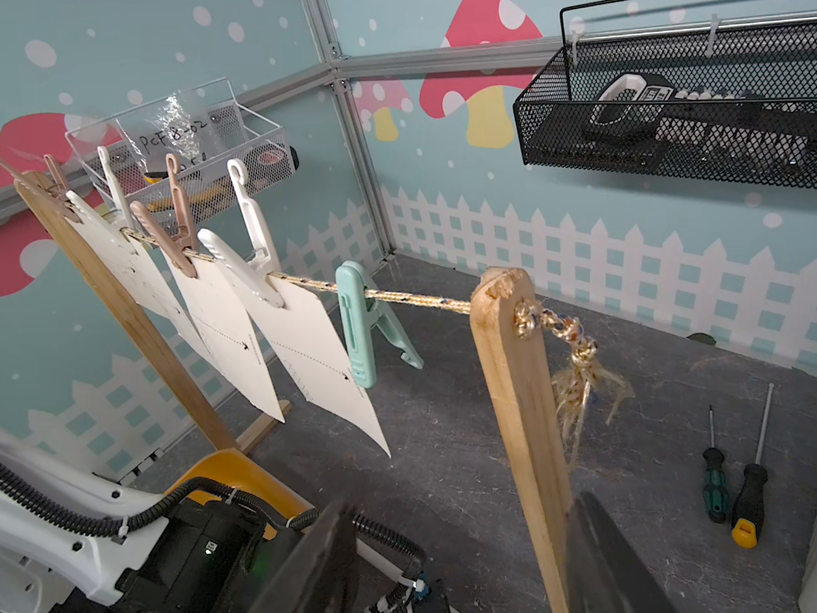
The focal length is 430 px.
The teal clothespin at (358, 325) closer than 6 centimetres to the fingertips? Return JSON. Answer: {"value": false}
